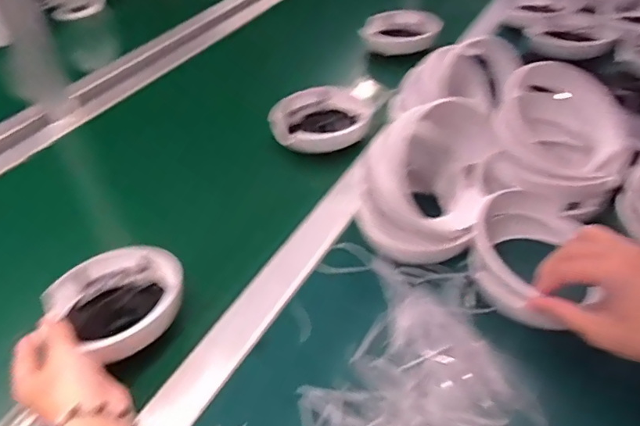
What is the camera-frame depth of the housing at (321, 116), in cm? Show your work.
Edge pixels: (271, 132), (373, 106)
True size parallel to the image plane ≈ 13.3 cm
Size in the image = sqrt((373 - 271)^2 + (132 - 106)^2) = 105 px
Focal length ≈ 520 px
Depth = focal length * true size / size in the image = 520 * 13.3 / 105 = 65.9 cm
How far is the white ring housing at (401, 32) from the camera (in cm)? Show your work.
Edge pixels: (359, 31), (440, 31)
True size parallel to the image plane ≈ 13.2 cm
Size in the image = 440 - 359 = 81 px
Depth = focal length * true size / size in the image = 520 * 13.2 / 81 = 84.7 cm
